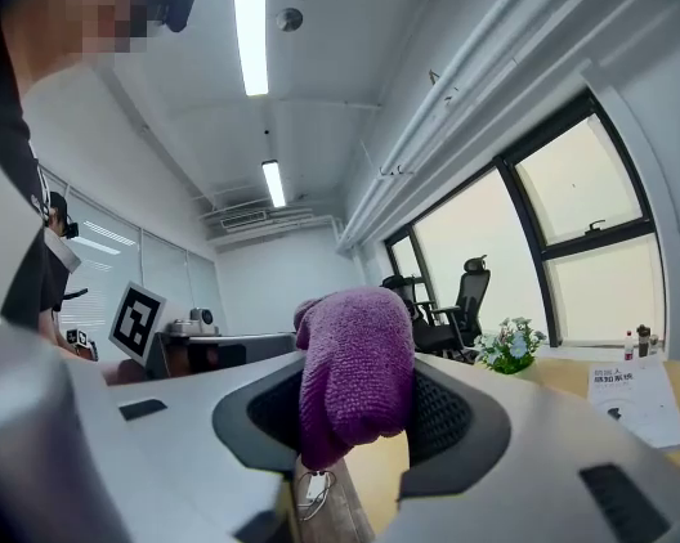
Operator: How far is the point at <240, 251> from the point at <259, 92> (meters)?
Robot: Just about 3.51 m.
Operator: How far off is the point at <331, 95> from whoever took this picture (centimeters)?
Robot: Looks like 183 cm.
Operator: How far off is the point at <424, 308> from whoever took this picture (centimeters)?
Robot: 194 cm.
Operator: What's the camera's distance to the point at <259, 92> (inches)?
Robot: It's about 48 in away.
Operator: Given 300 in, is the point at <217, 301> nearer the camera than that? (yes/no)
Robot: yes
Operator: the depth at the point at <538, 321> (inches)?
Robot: The camera is 47 in from the point at <538, 321>.
